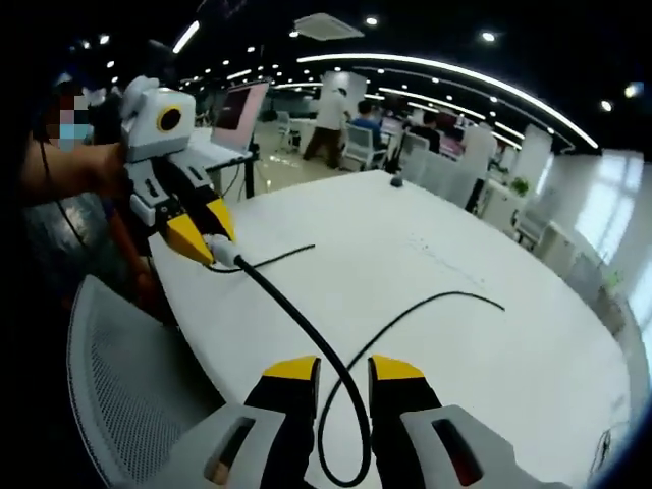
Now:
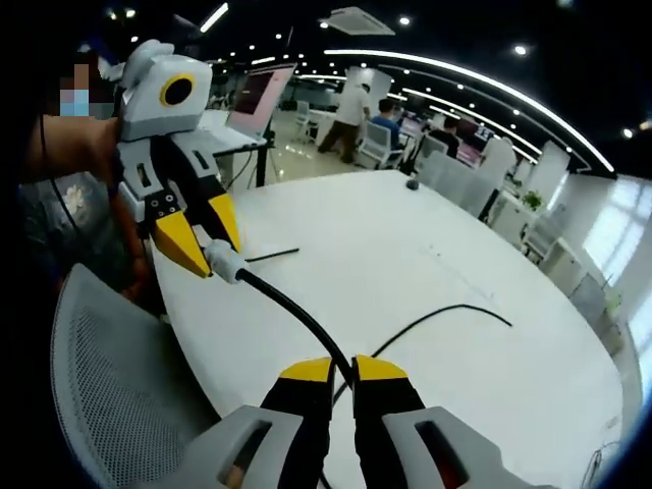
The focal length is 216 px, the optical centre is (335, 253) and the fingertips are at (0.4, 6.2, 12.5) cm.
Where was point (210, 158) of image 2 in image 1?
[202, 172]
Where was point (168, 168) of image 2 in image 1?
[169, 182]
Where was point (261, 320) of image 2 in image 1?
[260, 318]
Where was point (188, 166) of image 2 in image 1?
[186, 179]
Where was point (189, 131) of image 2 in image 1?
[182, 151]
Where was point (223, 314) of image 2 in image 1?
[225, 313]
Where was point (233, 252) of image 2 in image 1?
[231, 244]
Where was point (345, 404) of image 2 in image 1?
[344, 402]
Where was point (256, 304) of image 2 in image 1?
[255, 302]
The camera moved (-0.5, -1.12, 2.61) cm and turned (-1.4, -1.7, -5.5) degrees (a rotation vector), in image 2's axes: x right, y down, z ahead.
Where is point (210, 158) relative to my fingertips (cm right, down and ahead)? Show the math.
Same point in image 1: (202, 172)
Lens distortion: too large to triangulate
Depth by eye ≈ 15.4 cm
Right of the camera ≈ -11.1 cm
Down from the camera ≈ -8.4 cm
Offset = (right, down, depth) − fingertips = (-11.1, -8.4, 15.4) − (0.4, 6.2, 12.5) = (-11.5, -14.6, 2.9) cm
Is that point where the fingertips would close? no
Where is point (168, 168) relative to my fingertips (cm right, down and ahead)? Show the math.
Same point in image 1: (169, 182)
Lens distortion: too large to triangulate
Depth by eye ≈ 13.8 cm
Right of the camera ≈ -14.9 cm
Down from the camera ≈ -7.5 cm
Offset = (right, down, depth) − fingertips = (-14.9, -7.5, 13.8) − (0.4, 6.2, 12.5) = (-15.3, -13.7, 1.3) cm
Is that point where the fingertips would close? no
